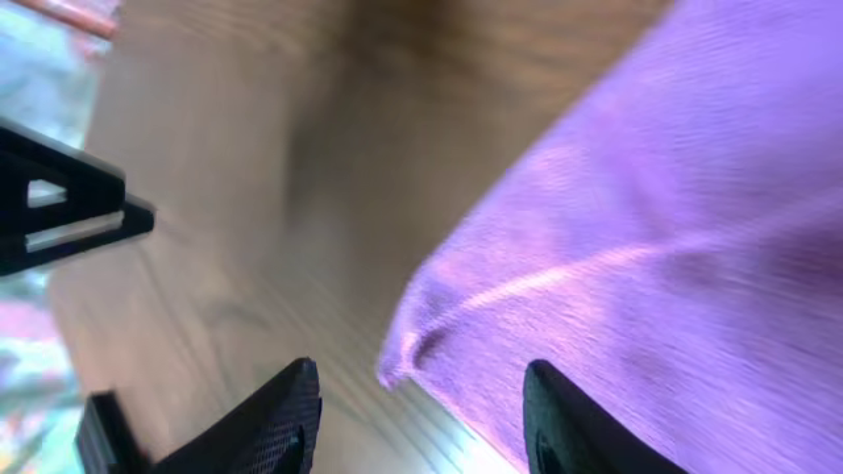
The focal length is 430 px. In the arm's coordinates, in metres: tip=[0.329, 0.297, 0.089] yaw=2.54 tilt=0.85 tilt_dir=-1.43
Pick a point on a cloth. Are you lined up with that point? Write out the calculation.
Cloth: pixel (639, 265)
Spot straight below the gripper: (564, 354)
Offset right in the image ≈ 0.029 m
Offset up in the image ≈ 0.034 m
Image right, in the arm's axes = (cos(yaw), sin(yaw)) = (cos(2.54), sin(2.54)) = (-0.824, 0.566)
Image up, in the arm's axes = (-sin(yaw), cos(yaw)) = (-0.566, -0.824)
Move = offset right * image right + offset up * image up = 0.029 * (-0.824, 0.566) + 0.034 * (-0.566, -0.824) = (-0.043, -0.012) m
Target = tip + move = (0.329, 0.297) + (-0.043, -0.012) = (0.286, 0.285) m
Distance to move = sqrt((-0.043)^2 + (-0.012)^2) = 0.045 m
Lined up (within 0.02 m)? 0.045 >= 0.02, so no
